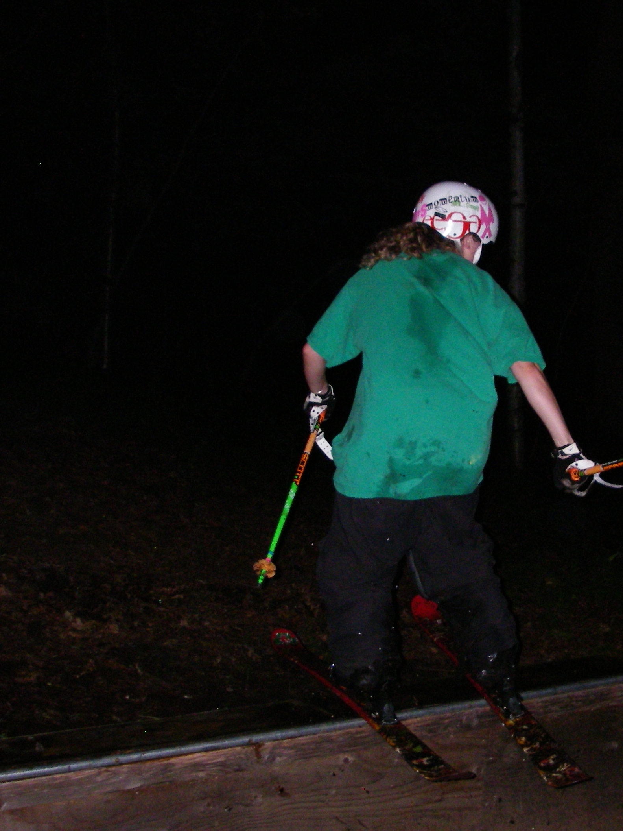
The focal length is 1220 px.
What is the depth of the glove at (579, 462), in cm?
352.0
